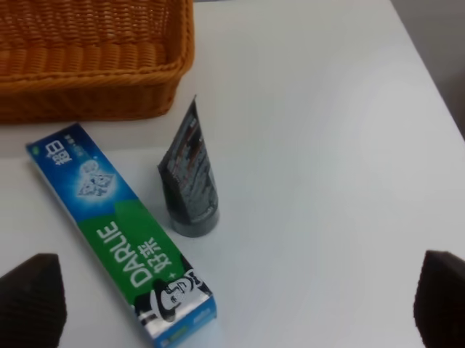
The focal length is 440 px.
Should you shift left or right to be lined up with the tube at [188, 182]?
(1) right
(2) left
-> 2
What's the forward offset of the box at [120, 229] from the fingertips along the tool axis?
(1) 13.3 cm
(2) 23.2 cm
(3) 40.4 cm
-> 2
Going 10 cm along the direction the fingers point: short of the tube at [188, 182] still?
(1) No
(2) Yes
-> 2
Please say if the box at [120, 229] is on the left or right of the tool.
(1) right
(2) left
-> 2
